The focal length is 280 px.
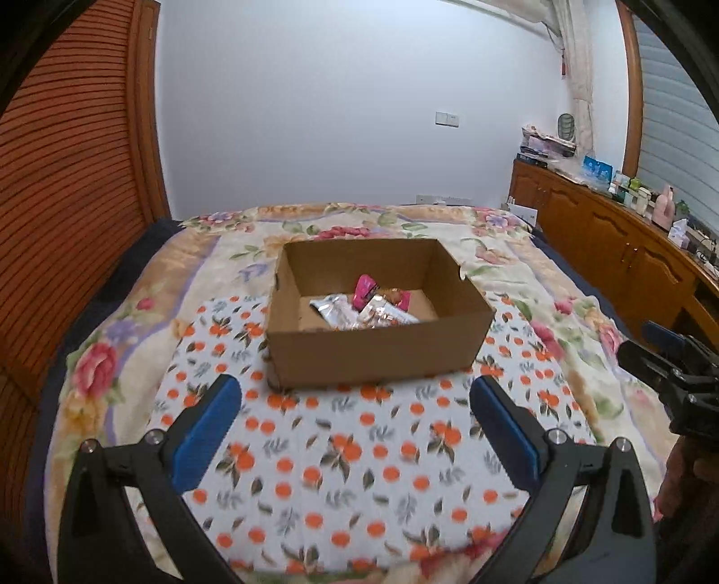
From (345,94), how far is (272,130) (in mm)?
513

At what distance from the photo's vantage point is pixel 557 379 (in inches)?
15.39

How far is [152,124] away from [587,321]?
2.386 metres

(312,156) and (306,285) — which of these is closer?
(306,285)

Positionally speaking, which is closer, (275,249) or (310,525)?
(310,525)

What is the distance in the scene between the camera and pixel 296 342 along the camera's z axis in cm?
32.6

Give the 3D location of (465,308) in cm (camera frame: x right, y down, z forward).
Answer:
(18.0, 1.7, 43.5)

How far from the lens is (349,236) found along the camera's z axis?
88.8cm

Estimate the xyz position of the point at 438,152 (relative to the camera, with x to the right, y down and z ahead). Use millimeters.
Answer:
(564, -1007, 1650)

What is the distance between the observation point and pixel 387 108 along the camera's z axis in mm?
1459

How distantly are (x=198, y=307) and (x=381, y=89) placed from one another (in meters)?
1.656

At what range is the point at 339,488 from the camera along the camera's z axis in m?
0.275

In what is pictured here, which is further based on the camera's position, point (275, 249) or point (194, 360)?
point (275, 249)

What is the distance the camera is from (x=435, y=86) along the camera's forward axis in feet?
4.467

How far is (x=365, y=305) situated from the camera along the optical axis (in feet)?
1.713

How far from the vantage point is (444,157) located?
1.671m

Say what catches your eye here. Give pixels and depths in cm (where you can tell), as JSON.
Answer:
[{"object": "smaller orange-print cloth", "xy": [360, 458], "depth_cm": 30.9}, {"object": "bed", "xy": [517, 279], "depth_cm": 70.7}, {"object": "wooden cabinet", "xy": [620, 243]}, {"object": "open cardboard box", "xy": [373, 355], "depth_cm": 36.2}, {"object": "snacks", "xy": [360, 310], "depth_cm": 52.3}]

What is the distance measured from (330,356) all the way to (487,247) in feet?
2.482
